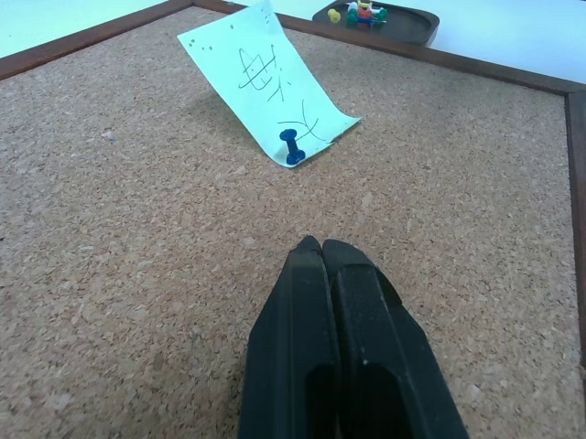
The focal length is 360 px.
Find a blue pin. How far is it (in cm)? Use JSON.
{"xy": [291, 147], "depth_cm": 13.7}
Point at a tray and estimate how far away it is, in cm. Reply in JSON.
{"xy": [403, 22], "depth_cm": 27.8}
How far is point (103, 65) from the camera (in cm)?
19.2
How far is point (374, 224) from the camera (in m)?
0.12
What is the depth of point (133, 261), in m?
0.11
